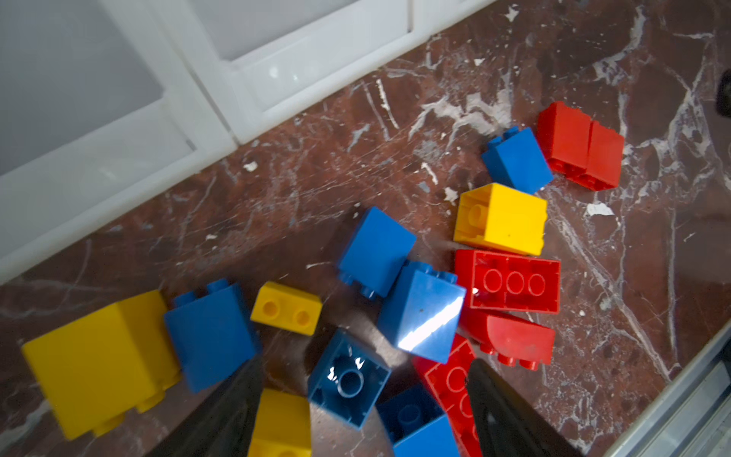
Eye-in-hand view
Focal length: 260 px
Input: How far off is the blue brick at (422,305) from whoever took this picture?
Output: 5.3 inches.
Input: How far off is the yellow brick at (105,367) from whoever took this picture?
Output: 4.1 inches.
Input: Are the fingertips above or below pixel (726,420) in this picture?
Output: Above.
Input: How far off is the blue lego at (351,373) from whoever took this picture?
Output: 5.4 inches.
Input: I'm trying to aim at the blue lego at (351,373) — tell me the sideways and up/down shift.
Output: 0.3 inches to the left; 1.6 inches down.
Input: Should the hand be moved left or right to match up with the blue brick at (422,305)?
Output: Right.
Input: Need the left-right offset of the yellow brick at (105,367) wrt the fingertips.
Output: 4.2 inches to the left.
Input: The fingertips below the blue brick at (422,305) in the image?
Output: Yes.
